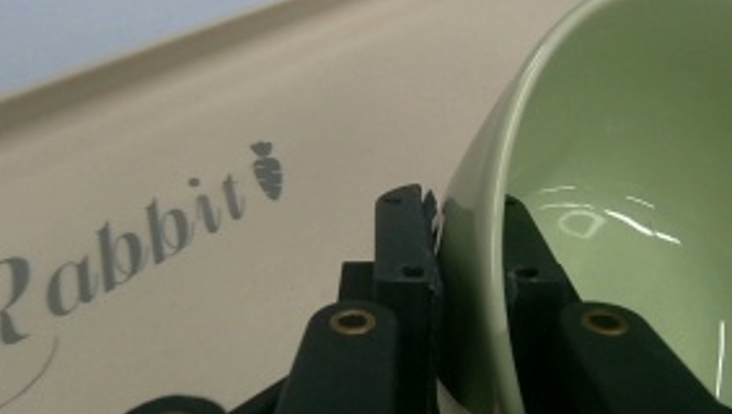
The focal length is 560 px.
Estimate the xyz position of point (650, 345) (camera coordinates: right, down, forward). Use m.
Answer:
(0.033, 0.016, 0.064)

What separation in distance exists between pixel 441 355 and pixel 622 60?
60mm

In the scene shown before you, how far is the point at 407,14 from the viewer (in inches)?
8.53

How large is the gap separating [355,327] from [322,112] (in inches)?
4.79

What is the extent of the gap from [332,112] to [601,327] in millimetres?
131

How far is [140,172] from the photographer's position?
15.7 centimetres

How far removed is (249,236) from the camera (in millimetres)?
157

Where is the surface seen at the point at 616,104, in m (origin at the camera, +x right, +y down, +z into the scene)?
(0.050, -0.020, 0.110)

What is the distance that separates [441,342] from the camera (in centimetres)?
8.5

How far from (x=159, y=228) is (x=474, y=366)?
10.6 centimetres

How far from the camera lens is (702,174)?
122 mm

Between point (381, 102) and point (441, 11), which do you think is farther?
point (441, 11)

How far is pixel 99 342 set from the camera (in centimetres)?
13.5

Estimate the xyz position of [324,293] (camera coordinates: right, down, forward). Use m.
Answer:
(-0.011, 0.024, 0.155)

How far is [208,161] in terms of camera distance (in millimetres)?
165

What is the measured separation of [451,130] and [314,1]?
0.066 meters

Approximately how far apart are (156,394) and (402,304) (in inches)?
3.34

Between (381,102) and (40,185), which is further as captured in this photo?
(381,102)

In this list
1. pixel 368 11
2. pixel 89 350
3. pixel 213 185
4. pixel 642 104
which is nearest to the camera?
pixel 642 104

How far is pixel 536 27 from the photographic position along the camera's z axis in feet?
0.771

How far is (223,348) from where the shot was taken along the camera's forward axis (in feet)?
0.465

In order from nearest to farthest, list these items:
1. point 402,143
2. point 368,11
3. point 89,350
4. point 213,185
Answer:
1. point 89,350
2. point 213,185
3. point 402,143
4. point 368,11

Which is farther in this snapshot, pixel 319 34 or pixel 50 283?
pixel 319 34
